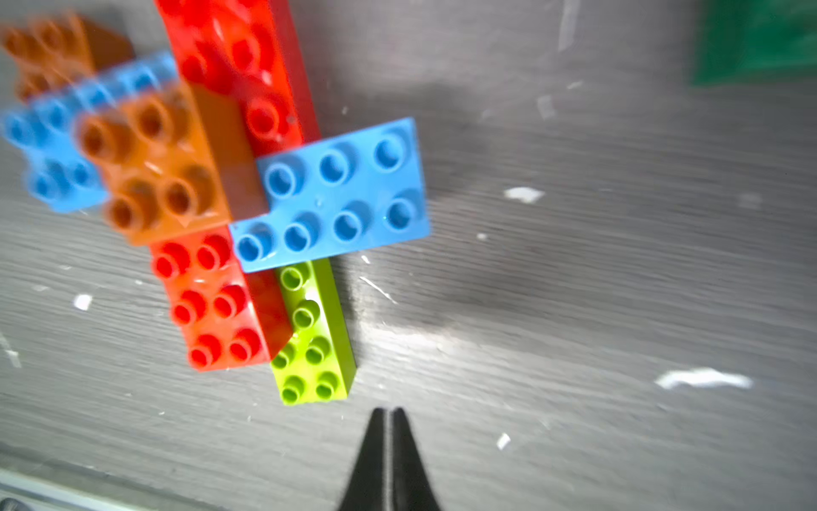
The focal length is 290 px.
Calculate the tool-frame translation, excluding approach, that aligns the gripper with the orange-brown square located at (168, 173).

6.2 cm to the left, then 7.2 cm up

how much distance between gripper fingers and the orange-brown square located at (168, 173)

approx. 9.7 cm

